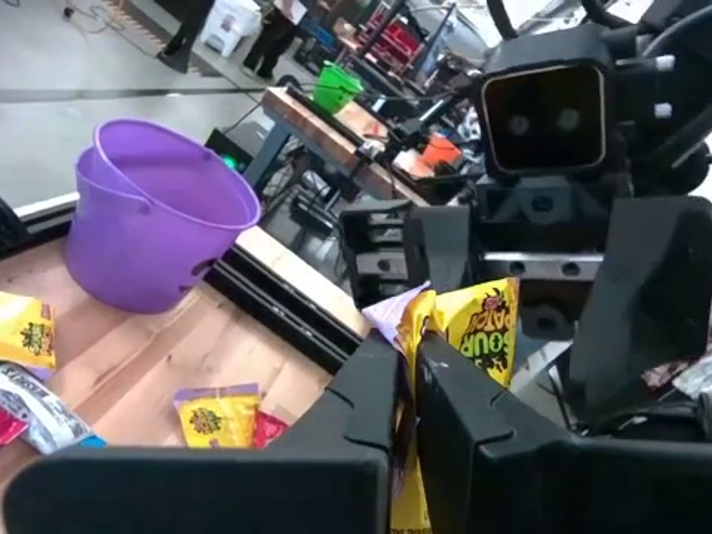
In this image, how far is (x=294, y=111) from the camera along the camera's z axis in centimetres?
144.1

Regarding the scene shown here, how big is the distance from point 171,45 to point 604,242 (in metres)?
4.336

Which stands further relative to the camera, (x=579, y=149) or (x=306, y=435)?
(x=579, y=149)

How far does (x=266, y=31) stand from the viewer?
4808mm

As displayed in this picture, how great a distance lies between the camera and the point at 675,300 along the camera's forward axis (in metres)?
0.155

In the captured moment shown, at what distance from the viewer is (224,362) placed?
436 millimetres

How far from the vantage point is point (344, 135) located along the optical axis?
155.0 cm

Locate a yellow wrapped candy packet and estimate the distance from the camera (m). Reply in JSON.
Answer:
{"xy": [476, 334], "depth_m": 0.120}

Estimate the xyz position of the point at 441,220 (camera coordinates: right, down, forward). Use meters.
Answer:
(0.034, -0.018, 0.190)

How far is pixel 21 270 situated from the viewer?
0.373 metres

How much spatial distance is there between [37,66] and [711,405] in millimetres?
3321

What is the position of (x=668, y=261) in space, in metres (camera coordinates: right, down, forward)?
(0.099, -0.002, 0.150)

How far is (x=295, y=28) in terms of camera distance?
4.773m

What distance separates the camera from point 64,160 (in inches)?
81.07

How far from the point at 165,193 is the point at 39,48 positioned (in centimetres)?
295.1

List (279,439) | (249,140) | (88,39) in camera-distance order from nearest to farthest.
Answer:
(279,439), (249,140), (88,39)

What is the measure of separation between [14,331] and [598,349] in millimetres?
336

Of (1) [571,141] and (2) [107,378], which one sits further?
(2) [107,378]
